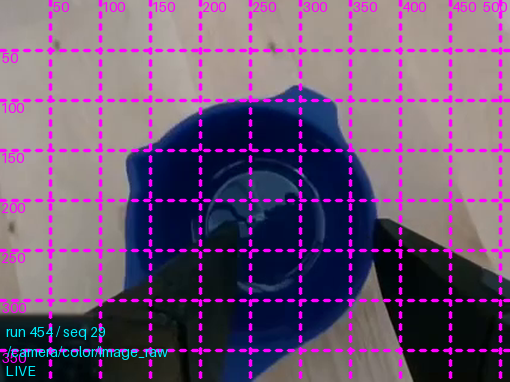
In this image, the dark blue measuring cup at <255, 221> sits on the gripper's left.
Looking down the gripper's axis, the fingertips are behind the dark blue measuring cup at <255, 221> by 3.5 cm.
